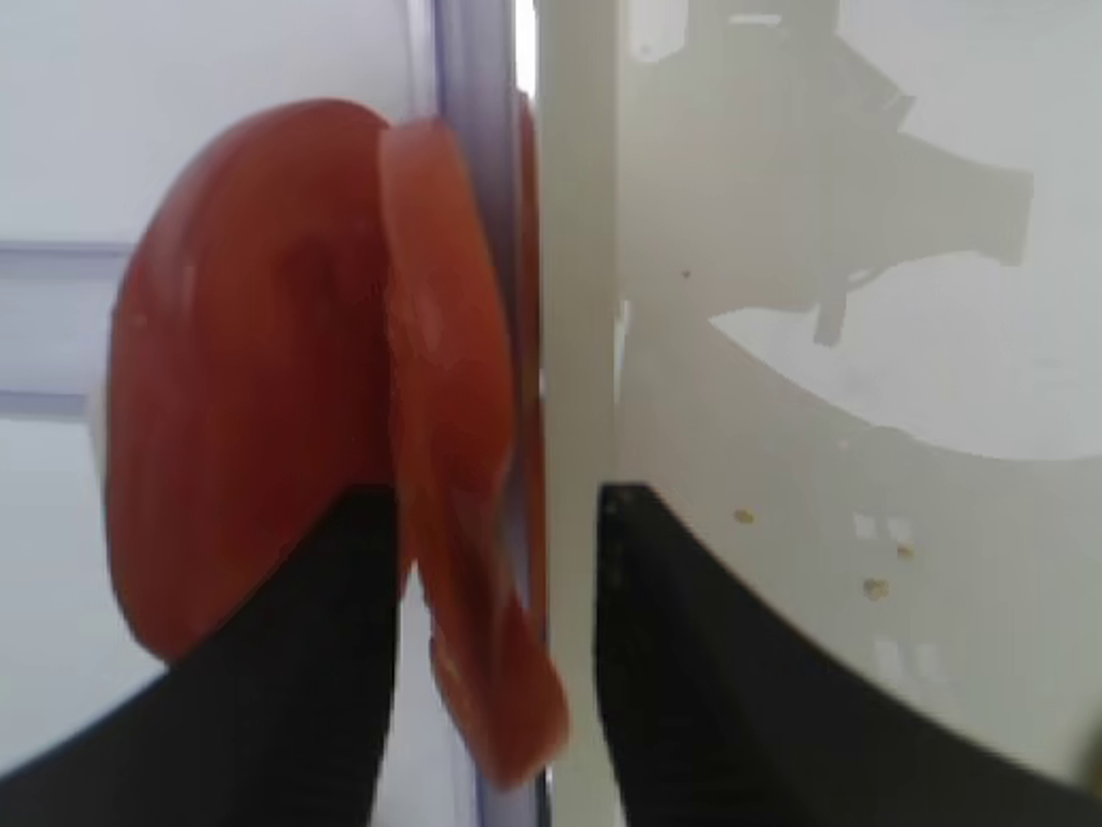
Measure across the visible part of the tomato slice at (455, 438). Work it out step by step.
Physical size ≈ 8.3 cm
Edges: (406, 127), (510, 786)
Apparent size = sqrt((510 - 406)^2 + (786 - 127)^2) = 667 px
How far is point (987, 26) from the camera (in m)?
0.144
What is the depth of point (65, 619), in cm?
22.1
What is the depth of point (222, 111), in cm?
17.4
